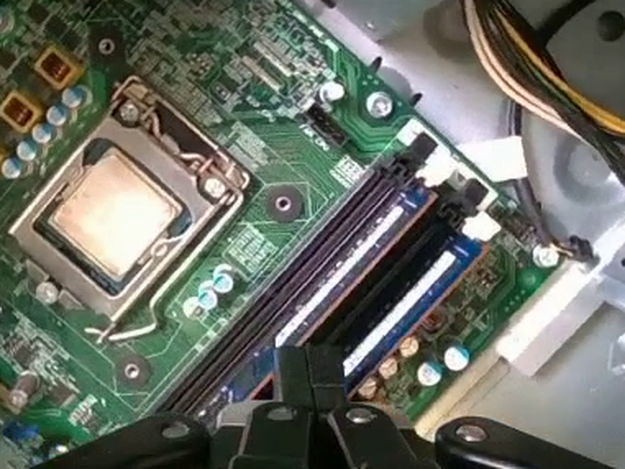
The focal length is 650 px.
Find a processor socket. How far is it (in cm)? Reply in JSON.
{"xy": [145, 194], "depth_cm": 20.4}
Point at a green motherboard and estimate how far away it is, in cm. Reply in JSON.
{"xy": [133, 125], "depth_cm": 20.5}
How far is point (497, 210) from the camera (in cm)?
20.7
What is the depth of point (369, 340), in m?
0.188
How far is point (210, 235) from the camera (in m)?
0.205
